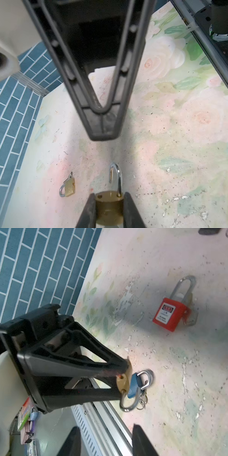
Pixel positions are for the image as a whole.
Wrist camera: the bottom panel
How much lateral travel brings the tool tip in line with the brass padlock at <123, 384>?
Right: 1.8cm.

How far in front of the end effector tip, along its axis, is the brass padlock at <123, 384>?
3.9cm.

